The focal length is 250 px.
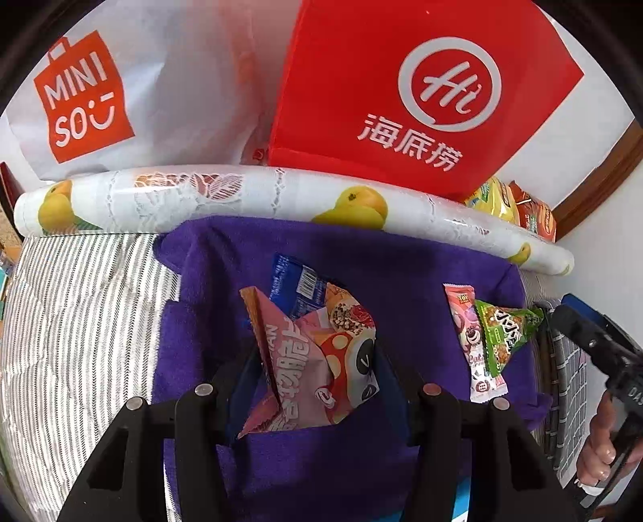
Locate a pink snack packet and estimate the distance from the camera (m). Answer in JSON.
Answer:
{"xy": [289, 374], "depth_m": 0.094}

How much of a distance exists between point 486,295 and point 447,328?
84 mm

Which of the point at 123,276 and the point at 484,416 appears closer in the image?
the point at 484,416

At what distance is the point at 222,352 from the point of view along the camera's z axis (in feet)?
0.453

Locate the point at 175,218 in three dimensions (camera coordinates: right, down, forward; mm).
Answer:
(-96, -41, 144)

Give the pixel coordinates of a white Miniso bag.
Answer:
(121,92)

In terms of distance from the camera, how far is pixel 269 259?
17.4cm

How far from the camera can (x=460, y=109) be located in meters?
0.130

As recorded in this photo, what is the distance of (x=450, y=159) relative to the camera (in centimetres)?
17.9

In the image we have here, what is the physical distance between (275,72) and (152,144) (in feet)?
0.397

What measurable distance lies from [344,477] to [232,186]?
0.692 feet

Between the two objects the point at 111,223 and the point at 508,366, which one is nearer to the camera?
the point at 111,223

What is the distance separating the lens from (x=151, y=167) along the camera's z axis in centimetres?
12.9

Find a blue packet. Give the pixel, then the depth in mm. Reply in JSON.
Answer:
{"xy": [295, 281], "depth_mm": 170}

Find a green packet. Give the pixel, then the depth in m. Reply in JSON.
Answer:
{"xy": [508, 333], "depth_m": 0.172}

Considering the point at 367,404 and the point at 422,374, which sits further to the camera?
the point at 422,374

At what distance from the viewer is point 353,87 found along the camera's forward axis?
128 mm

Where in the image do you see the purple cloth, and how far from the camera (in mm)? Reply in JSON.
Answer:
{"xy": [402, 265], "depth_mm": 208}

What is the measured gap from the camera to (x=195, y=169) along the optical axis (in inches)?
5.38

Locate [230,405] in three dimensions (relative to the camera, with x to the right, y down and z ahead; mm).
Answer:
(-27, 40, 68)

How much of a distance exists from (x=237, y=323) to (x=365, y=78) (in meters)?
0.186

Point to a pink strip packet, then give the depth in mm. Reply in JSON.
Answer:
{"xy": [462, 321], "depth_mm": 201}

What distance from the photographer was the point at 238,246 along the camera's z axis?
0.163 meters
